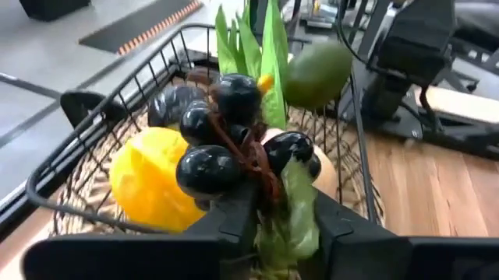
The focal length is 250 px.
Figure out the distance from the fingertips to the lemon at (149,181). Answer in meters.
Approx. 0.099 m.
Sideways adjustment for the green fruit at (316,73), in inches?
Right: 2.2 in.
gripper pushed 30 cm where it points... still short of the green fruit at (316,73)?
No.
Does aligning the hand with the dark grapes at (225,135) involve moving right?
No.
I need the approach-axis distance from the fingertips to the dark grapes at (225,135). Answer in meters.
Approx. 0.011 m.
